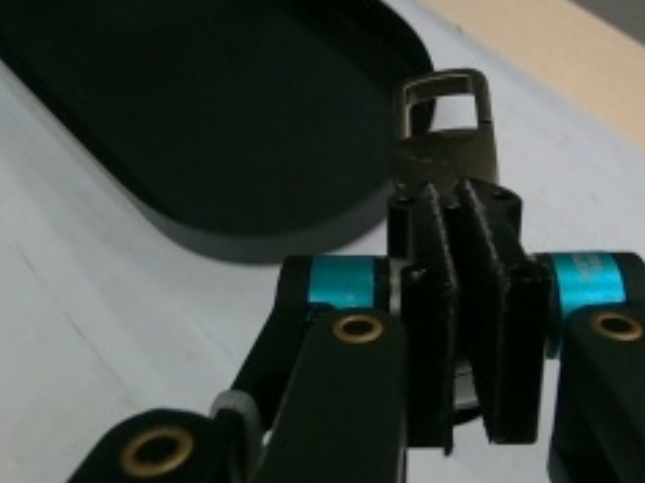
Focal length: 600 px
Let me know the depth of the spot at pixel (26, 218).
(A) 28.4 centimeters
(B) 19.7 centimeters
(A) 28.4 centimeters
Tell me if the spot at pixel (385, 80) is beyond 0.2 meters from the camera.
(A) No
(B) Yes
(B) Yes
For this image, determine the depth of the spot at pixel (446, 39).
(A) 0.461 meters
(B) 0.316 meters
(B) 0.316 meters
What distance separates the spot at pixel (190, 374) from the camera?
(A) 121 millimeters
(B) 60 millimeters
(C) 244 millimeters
(C) 244 millimeters
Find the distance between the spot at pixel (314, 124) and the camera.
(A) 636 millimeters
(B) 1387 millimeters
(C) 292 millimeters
(C) 292 millimeters
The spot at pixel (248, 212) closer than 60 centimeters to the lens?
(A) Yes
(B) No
(A) Yes
